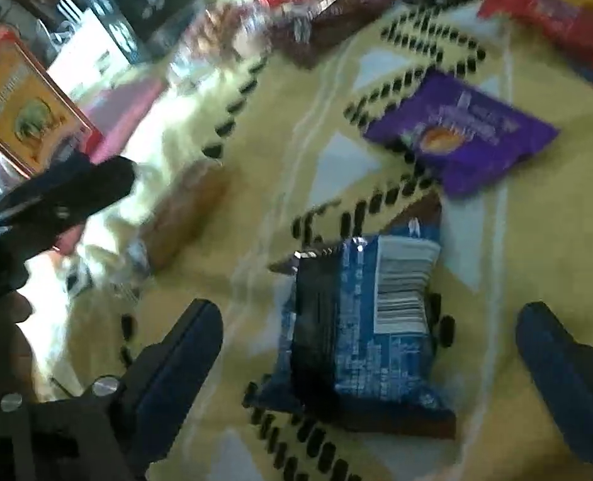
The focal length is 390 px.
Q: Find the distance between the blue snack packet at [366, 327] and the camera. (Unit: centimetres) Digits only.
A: 10.4
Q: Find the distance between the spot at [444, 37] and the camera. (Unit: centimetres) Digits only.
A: 17.9
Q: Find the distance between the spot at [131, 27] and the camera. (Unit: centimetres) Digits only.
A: 33.3
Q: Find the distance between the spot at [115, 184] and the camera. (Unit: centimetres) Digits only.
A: 14.9
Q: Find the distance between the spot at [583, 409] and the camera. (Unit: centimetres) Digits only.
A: 5.8
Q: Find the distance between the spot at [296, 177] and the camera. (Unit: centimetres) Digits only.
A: 18.5
